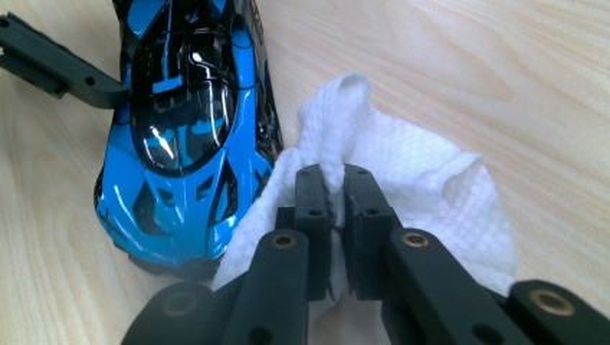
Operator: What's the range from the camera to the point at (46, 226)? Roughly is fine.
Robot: 0.14 m.
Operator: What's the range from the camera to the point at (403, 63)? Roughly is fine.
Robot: 0.14 m.
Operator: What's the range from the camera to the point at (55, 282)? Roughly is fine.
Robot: 0.13 m.
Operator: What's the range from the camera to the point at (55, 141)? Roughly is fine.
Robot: 0.16 m.
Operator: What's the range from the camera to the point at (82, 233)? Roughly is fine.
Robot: 0.13 m.
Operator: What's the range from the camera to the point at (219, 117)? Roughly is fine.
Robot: 0.11 m.
